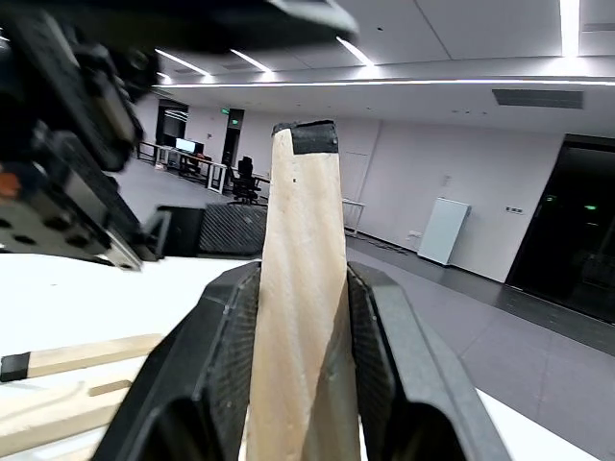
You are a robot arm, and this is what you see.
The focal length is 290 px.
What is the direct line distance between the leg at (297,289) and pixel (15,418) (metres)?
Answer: 0.237 meters
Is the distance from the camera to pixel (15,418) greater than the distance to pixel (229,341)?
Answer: yep
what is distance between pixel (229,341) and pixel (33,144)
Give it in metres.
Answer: 0.075 meters
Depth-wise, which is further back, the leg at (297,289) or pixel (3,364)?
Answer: pixel (3,364)
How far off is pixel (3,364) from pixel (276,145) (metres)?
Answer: 0.308 meters
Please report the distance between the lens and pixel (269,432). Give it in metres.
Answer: 0.078 meters
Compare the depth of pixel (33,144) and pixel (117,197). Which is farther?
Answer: pixel (117,197)
